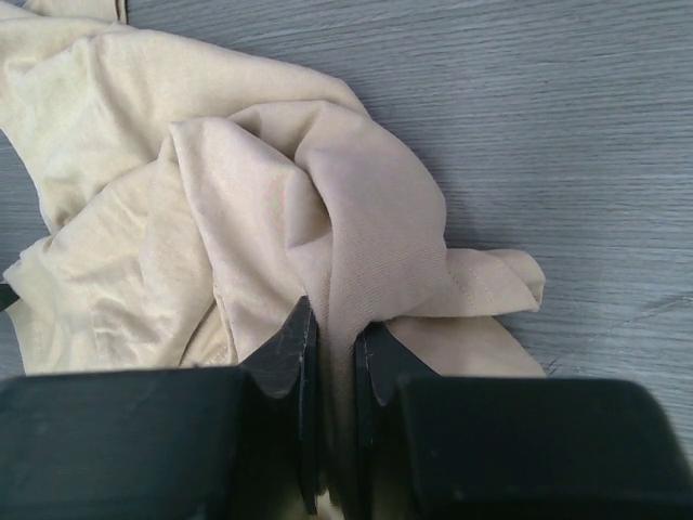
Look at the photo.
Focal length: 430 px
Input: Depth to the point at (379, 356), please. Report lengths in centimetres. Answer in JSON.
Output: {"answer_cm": 9.0}
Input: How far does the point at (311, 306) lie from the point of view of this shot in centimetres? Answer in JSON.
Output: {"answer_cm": 12.8}
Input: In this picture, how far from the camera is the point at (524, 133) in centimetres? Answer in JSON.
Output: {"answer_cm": 19.6}
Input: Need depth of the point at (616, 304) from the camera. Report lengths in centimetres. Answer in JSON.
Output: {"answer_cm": 18.7}
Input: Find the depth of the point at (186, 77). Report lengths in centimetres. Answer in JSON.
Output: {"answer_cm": 22.6}
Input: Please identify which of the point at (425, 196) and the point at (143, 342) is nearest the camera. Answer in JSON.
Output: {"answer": "point at (425, 196)"}
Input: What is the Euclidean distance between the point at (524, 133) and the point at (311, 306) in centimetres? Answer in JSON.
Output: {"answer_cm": 13.7}
